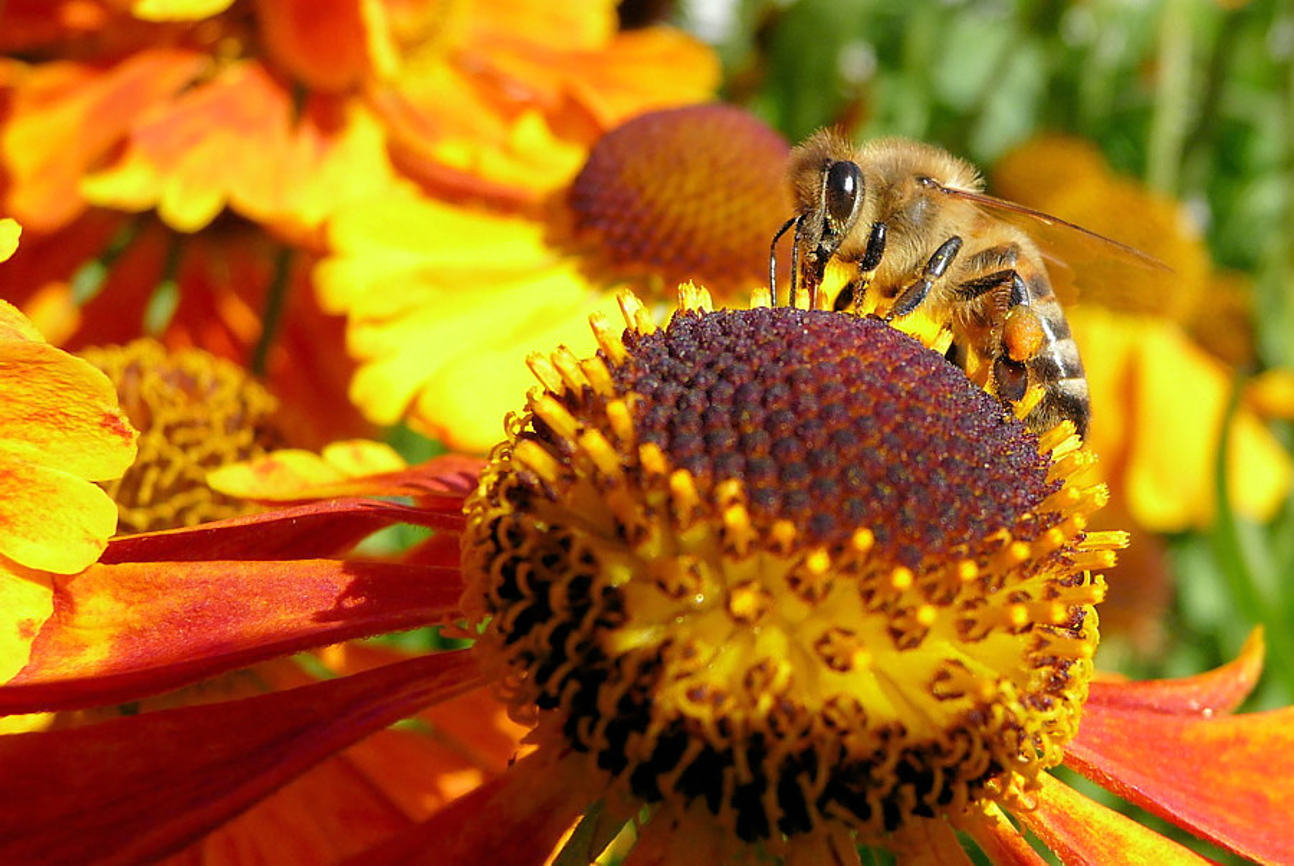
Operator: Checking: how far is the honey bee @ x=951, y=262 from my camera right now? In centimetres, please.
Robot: 8.1 centimetres
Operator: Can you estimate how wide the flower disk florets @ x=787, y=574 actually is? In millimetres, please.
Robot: 18 millimetres
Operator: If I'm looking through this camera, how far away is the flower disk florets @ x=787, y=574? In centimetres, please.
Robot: 6.4 centimetres
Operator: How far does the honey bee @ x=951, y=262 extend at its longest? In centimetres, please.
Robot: 1.4 centimetres
